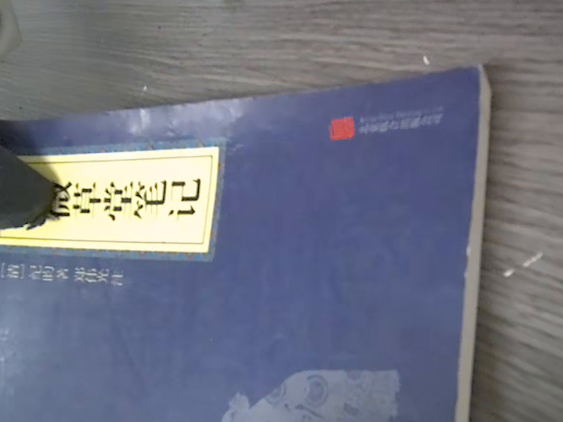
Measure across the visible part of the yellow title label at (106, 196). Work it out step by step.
Real size ≈ 3.1 cm
Edge pixels: (106, 153), (106, 250)
Size in the image = 250 − 153 = 97 px
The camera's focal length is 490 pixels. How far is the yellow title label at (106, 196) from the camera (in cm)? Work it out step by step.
Depth = focal length × real size ÷ size in the image = 490 × 3.1 ÷ 97 = 15.7 cm
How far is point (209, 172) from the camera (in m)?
0.143
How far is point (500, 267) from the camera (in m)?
0.110
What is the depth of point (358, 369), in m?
0.108
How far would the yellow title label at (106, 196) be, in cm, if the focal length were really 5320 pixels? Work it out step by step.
Depth = focal length × real size ÷ size in the image = 5320 × 3.1 ÷ 97 = 170.0 cm
